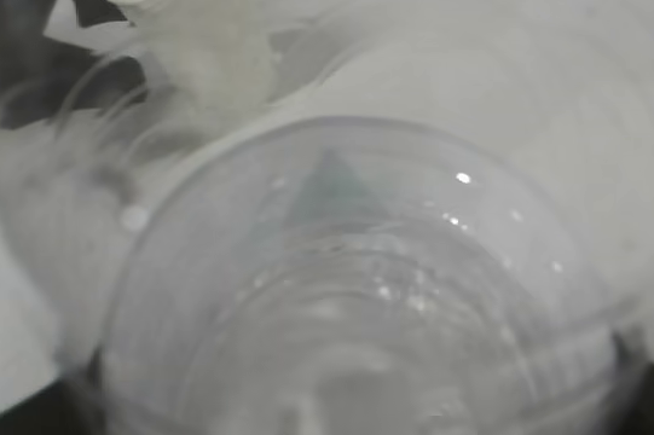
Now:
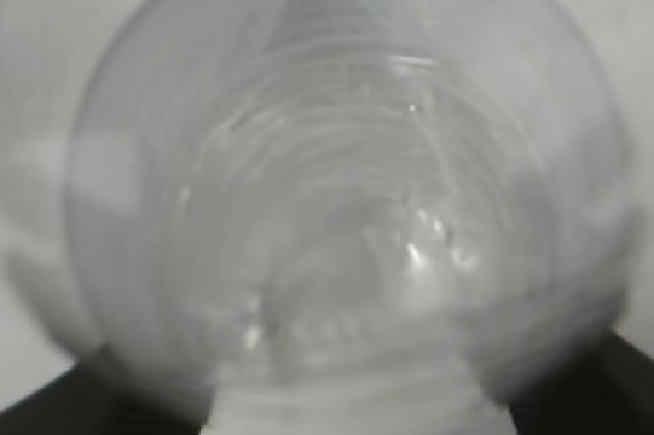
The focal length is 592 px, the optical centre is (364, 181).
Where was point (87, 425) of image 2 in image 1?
on the gripper
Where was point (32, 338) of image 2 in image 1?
out of view
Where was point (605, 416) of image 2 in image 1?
on the gripper
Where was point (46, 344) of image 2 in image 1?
out of view
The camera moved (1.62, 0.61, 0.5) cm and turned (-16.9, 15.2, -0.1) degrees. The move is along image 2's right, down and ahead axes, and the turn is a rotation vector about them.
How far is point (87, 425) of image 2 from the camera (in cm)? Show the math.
Match in image 1: it moves with the camera, so can't triangulate
Depth ≈ 6.9 cm
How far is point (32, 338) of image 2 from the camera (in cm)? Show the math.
Match in image 1: out of view, so can't triangulate
Depth ≈ 18.2 cm
